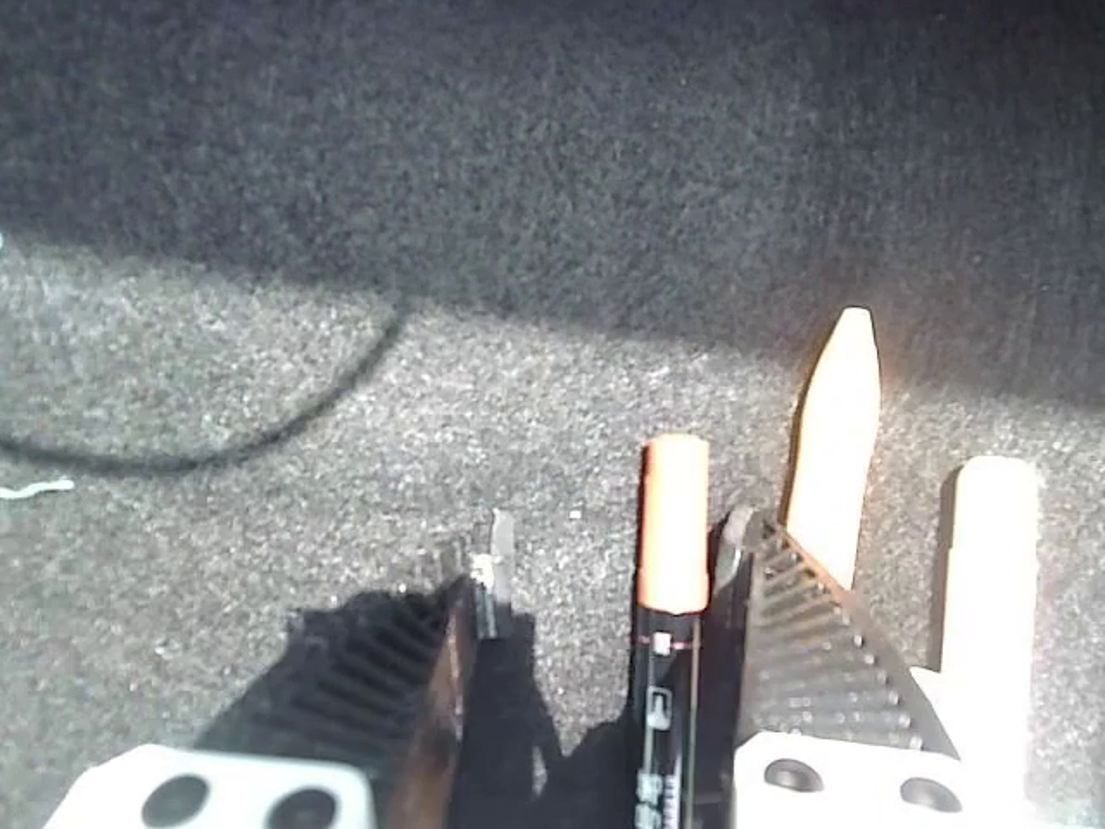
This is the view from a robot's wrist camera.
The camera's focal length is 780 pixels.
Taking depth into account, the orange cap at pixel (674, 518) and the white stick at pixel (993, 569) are 6 centimeters apart.
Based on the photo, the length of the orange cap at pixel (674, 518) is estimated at 3 centimeters.
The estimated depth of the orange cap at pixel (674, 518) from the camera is 12 centimeters.
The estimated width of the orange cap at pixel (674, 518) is 1 centimeter.
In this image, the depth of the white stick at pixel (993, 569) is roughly 13 centimeters.
